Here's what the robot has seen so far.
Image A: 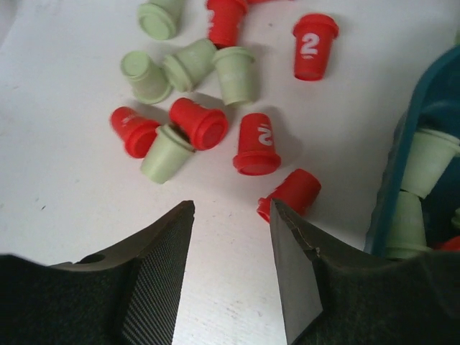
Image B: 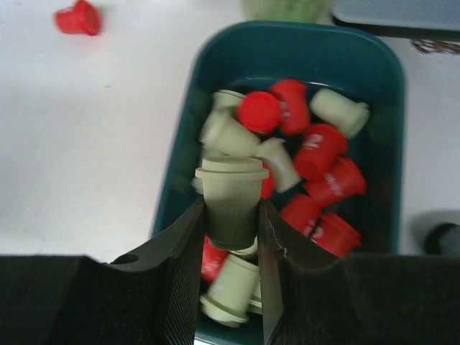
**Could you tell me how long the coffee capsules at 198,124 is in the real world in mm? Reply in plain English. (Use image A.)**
That's around 47 mm.

